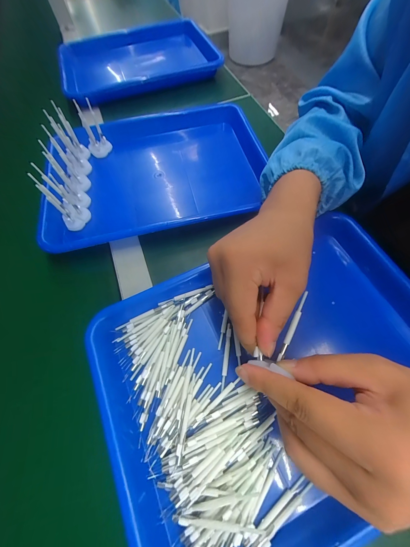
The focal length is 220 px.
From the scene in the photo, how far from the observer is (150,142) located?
40.1 centimetres

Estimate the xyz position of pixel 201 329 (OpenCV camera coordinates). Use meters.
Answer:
(-0.004, 0.063, 0.249)

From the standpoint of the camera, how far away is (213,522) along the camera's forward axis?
0.561 ft

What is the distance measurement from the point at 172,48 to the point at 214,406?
794 mm

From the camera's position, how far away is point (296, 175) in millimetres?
231

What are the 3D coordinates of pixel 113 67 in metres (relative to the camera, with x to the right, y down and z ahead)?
(-0.225, -0.506, 0.550)

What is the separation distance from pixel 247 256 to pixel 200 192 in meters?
0.212

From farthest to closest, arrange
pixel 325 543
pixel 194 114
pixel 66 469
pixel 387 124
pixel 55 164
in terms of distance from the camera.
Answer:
pixel 66 469 > pixel 194 114 > pixel 55 164 > pixel 387 124 > pixel 325 543

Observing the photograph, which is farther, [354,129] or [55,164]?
[55,164]

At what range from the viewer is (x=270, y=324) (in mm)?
177

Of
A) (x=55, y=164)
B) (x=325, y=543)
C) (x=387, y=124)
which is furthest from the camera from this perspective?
(x=55, y=164)

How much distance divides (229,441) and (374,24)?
0.426m

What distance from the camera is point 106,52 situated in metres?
0.548

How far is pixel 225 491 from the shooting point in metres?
0.180

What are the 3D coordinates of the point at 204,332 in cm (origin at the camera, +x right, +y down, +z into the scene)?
(-0.1, 6.5, 24.8)

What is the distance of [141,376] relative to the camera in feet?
0.733

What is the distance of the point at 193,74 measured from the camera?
0.461m

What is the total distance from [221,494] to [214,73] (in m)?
0.677

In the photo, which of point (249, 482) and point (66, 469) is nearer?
point (249, 482)

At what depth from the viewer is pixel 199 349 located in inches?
9.42

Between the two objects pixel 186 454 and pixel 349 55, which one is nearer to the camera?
pixel 186 454

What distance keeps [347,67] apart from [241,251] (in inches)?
10.69

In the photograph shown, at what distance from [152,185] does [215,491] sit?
1.201 ft
